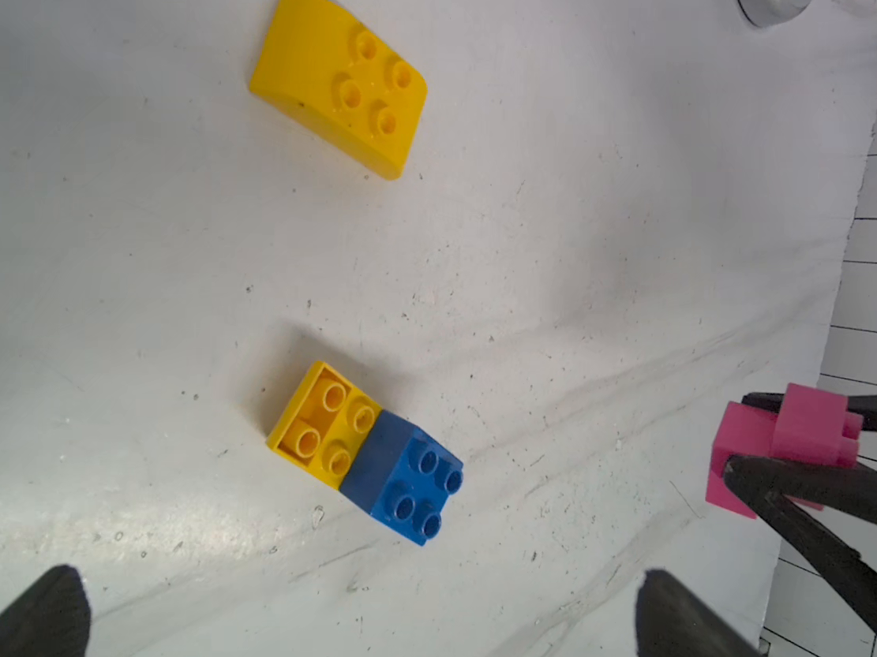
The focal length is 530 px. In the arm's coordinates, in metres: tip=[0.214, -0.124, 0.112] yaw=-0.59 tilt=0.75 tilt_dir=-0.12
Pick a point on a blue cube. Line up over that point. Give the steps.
Blue cube: at (403, 477)
Spot straight below the gripper: (170, 427)
Gap right in the picture ≈ 0.066 m
Gap up in the picture ≈ -0.023 m
Picture right, in the arm's axes = (cos(yaw), sin(yaw)) = (cos(-0.59), sin(-0.59)) = (0.831, -0.556)
Picture up, in the arm's axes = (-sin(yaw), cos(yaw)) = (0.556, 0.831)
Move = gap right * picture right + gap up * picture up = 0.066 * (0.831, -0.556) + (-0.023) * (0.556, 0.831) = (0.042, -0.056) m
Target = tip + move = (0.214, -0.124) + (0.042, -0.056) = (0.256, -0.180) m
Distance to move = sqrt(0.042^2 + (-0.056)^2) = 0.070 m
Lined up to begin with (within 0.02 m)? 0.070 >= 0.02, so no
